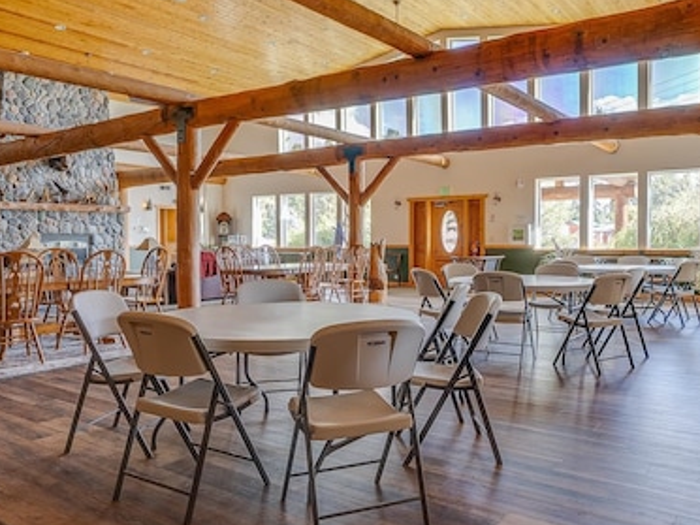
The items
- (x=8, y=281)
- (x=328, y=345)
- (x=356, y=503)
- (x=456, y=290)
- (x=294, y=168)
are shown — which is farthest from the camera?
(x=294, y=168)

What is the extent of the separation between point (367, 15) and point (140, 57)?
6534mm

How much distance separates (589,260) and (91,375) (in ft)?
23.5

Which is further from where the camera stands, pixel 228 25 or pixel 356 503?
pixel 228 25

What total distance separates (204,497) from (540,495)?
1.35 metres

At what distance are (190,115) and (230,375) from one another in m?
3.00

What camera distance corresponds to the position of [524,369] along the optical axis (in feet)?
15.8

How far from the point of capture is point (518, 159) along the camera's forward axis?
11877 mm

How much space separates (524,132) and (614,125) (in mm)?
1112

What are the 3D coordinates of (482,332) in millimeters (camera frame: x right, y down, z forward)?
(580, 304, 2702)

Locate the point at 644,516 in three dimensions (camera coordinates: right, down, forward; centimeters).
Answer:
(108, 93, 225)

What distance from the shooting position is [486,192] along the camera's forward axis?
40.4 feet

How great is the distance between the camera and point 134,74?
10.8 m

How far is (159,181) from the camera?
12791 millimetres

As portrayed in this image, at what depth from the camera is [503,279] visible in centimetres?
507

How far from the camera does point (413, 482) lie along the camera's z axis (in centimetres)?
264

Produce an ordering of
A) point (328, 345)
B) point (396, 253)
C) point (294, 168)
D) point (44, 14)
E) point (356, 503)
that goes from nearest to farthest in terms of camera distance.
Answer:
point (328, 345) → point (356, 503) → point (44, 14) → point (294, 168) → point (396, 253)

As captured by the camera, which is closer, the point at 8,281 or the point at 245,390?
the point at 245,390

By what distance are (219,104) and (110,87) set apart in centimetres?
125

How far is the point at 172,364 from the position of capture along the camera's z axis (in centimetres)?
229

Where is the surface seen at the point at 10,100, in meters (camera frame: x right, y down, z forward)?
(-5.38, -2.56, 10.10)

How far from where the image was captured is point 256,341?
7.50 ft

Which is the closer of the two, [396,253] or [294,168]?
[294,168]
